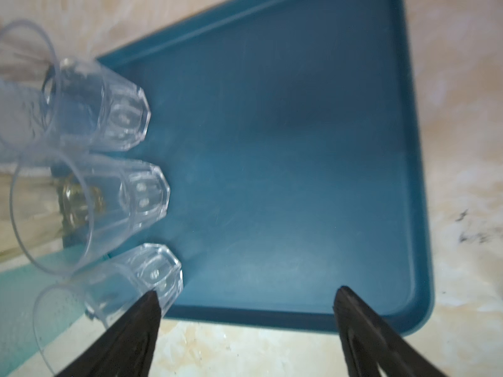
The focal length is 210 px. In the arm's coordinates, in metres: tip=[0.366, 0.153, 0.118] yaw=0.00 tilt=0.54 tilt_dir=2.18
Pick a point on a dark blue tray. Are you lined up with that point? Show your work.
Dark blue tray: pixel (281, 142)
Spot straight below the gripper: (285, 238)
Error right in the picture ≈ -0.004 m
Error up in the picture ≈ 0.082 m
Picture right, in the arm's axes = (cos(yaw), sin(yaw)) = (cos(0.00), sin(0.00)) = (1.000, 0.000)
Picture up, in the arm's axes = (-sin(yaw), cos(yaw)) = (0.000, 1.000)
Move = error right × picture right + error up × picture up = -0.004 × (1.000, 0.000) + 0.082 × (0.000, 1.000) = (-0.004, 0.082) m
New position = tip + move = (0.366, 0.153) + (-0.004, 0.082) = (0.362, 0.235) m
Distance to move = √((-0.004)² + 0.082²) = 0.082 m
Lined up (within 0.02 m)? 0.082 ≥ 0.02, so no
